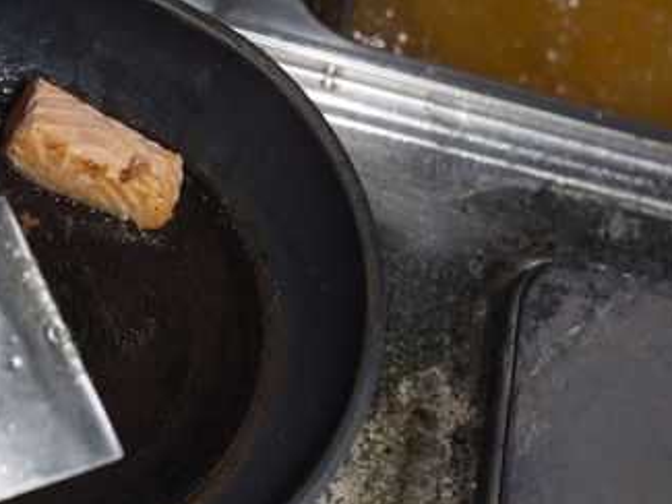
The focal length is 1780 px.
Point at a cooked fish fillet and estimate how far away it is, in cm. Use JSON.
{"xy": [92, 158], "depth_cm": 74.6}
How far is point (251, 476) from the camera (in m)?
0.73
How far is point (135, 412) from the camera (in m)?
0.74
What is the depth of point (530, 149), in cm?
84.3
